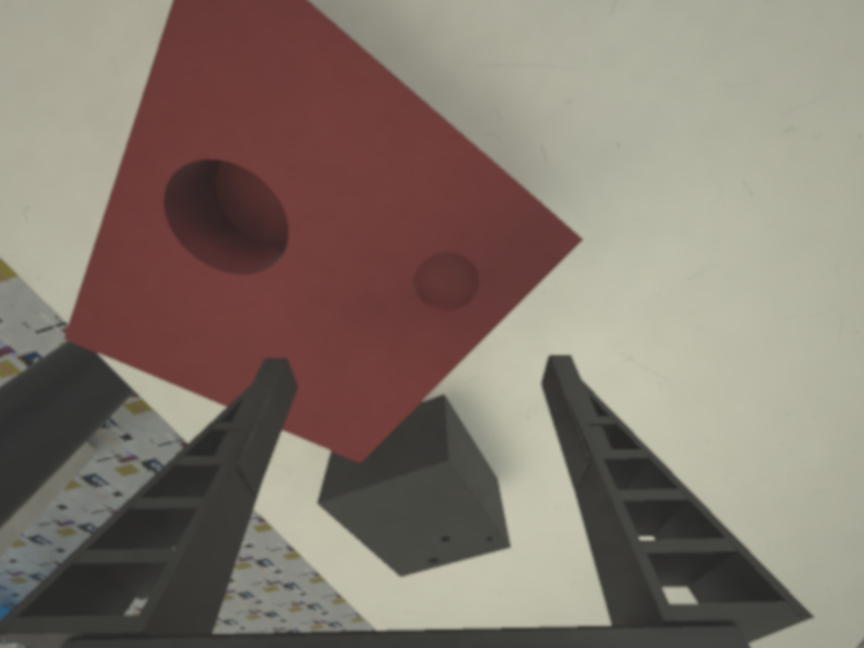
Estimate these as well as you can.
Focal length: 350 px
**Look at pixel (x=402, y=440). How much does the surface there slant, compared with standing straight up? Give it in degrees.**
roughly 0°

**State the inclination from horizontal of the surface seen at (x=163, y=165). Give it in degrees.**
roughly 0°

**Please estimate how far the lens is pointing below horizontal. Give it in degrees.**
roughly 56°

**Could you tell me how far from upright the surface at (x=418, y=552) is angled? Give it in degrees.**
roughly 90°

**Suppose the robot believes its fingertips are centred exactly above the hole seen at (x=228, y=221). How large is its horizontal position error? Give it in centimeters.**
roughly 7 centimeters

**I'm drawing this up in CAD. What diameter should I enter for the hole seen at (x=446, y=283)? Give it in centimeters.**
roughly 2 centimeters

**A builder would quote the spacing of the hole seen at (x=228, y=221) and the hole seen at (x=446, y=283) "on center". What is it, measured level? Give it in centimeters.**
roughly 7 centimeters

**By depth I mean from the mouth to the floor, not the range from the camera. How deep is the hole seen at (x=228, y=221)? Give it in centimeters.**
roughly 3 centimeters

